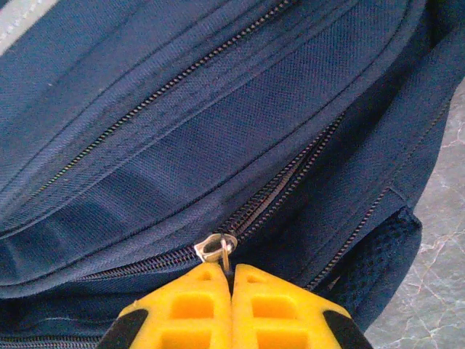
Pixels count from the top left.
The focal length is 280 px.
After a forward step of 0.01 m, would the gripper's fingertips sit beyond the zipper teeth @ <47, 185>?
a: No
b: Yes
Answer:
a: No
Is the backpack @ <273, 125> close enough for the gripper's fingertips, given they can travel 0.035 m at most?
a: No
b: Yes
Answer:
a: No
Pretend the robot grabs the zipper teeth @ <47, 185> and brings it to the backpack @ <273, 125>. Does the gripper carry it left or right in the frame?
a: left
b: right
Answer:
b: right
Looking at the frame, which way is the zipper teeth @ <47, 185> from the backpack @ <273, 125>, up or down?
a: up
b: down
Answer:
b: down
